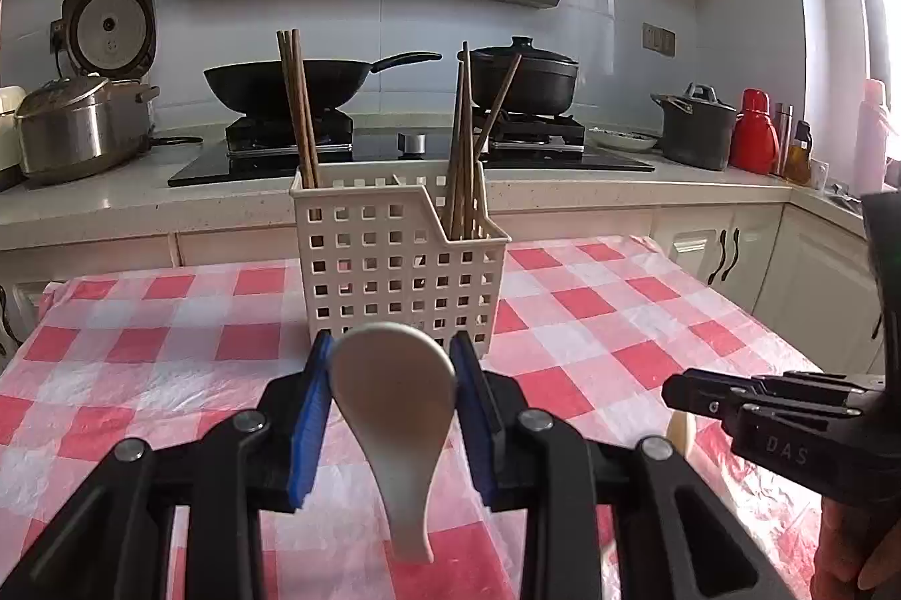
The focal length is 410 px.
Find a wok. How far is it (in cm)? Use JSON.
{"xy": [253, 89], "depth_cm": 59.9}
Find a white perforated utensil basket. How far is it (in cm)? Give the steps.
Location: (379, 257)
Edges: (299, 247), (503, 261)
Size in pixels = √((503 − 299)² + (261 − 247)²) = 204 px
True size ≈ 14.1 cm
Distance = focal length × true size / size in pixels = 410 × 14.1 / 204 = 28.3 cm
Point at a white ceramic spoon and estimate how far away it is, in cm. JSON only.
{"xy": [389, 374], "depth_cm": 10.7}
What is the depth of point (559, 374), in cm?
30.0
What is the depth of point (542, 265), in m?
0.491
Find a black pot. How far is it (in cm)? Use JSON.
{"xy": [545, 81], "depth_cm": 67.5}
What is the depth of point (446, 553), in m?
0.167
